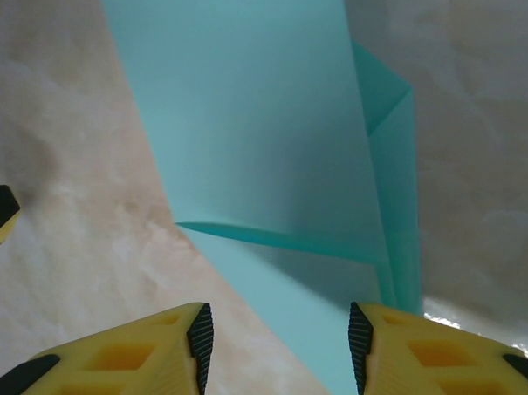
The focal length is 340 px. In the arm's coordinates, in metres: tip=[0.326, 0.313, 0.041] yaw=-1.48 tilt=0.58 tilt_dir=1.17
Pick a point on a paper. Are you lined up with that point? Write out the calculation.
Paper: at (261, 150)
Spot straight below the gripper: (316, 285)
Error right in the image ≈ -0.019 m
Error up in the image ≈ 0.043 m
Image right, in the arm's axes = (cos(yaw), sin(yaw)) = (cos(-1.48), sin(-1.48)) = (0.091, -0.996)
Image up, in the arm's axes = (-sin(yaw), cos(yaw)) = (0.996, 0.091)
Move = error right × image right + error up × image up = -0.019 × (0.091, -0.996) + 0.043 × (0.996, 0.091) = (0.041, 0.023) m
Goal = tip + move = (0.326, 0.313) + (0.041, 0.023) = (0.367, 0.336) m
Length of the move = √(0.041² + 0.023²) = 0.047 m
Lined up (within 0.02 m)? 0.047 ≥ 0.02, so no
